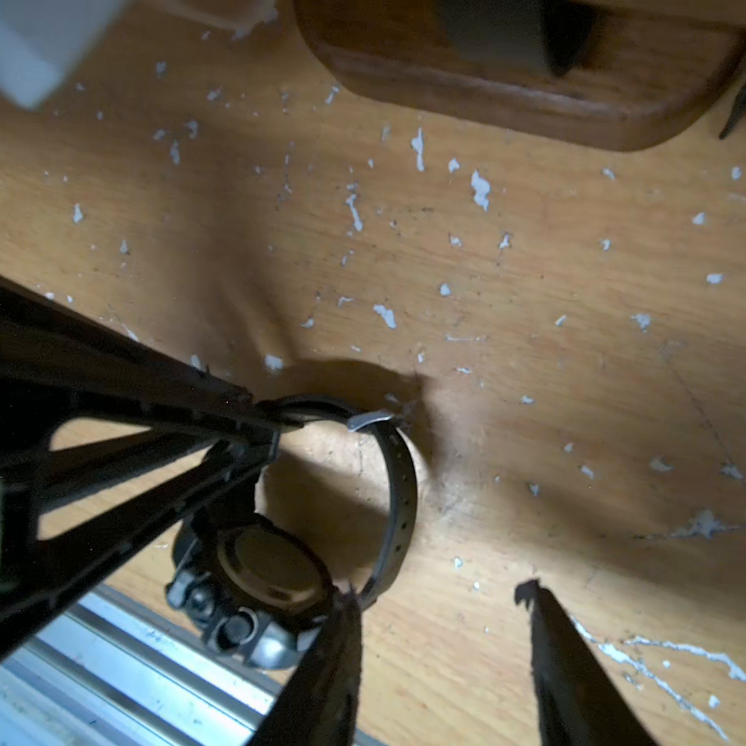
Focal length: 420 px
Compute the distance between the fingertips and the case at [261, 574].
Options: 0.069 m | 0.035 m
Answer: 0.069 m
